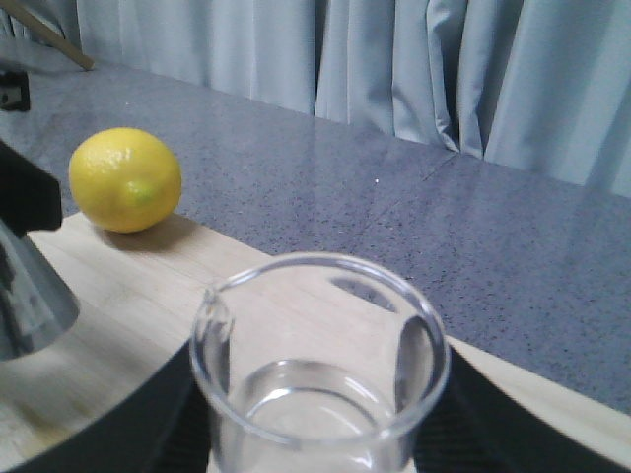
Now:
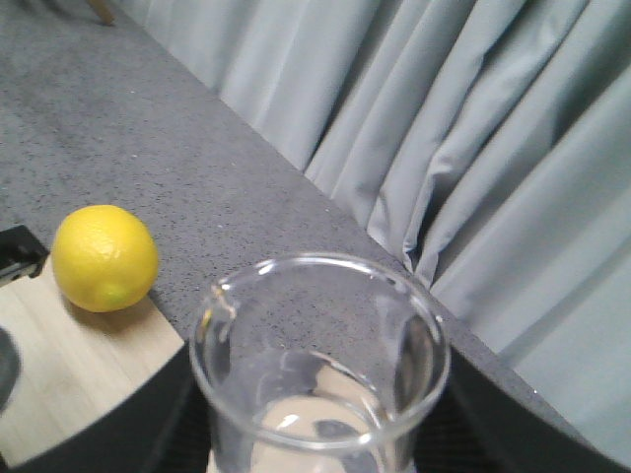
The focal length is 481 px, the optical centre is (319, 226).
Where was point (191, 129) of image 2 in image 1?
[191, 113]
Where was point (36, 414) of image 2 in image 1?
[100, 323]
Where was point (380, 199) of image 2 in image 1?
[396, 98]
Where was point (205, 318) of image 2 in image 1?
moved
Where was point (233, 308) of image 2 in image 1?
moved
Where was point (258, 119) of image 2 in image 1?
[252, 88]
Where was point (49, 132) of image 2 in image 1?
[57, 147]
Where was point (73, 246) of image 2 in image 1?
[82, 165]
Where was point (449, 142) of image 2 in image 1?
out of view
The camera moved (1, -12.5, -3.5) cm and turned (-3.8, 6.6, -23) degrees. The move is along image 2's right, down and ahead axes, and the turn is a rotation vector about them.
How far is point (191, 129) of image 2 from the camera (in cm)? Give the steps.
In image 1: (191, 113)
Lens distortion: small
Without the rotation = (191, 113) rotated by (3.8, -6.6, 23) degrees = (192, 20)
Shift in y = 20 - 129 = -109 px
Pixels from centre = 20 - 226 = -206 px
Depth = (focal length × move down - pixels from centre × move ahead) / shift = (481 × (-12.5) - (-206) × (-3.5)) / (-109) = (-6012.5 - 721) / (-109) = -6733.5 / (-109) = 61.8 cm
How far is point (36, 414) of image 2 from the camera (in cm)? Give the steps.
In image 1: (100, 323)
Lens distortion: small
Without the rotation = (100, 323) rotated by (3.8, -6.6, 23) degrees = (16, 186)
Shift in y = 186 - 414 = -228 px
Pixels from centre = 186 - 226 = -40 px
Depth = (focal length × move down - pixels from centre × move ahead) / shift = (481 × (-12.5) - (-40) × (-3.5)) / (-228) = (-6012.5 - 140) / (-228) = -6152.5 / (-228) = 27.0 cm
